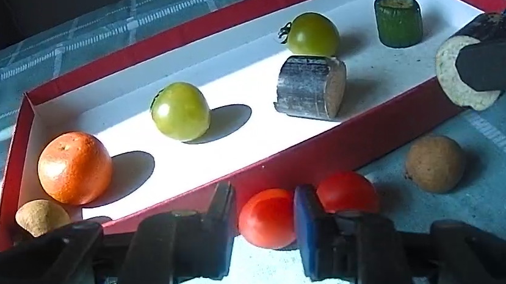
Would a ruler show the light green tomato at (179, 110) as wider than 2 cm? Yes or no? yes
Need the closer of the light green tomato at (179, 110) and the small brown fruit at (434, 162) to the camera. the small brown fruit
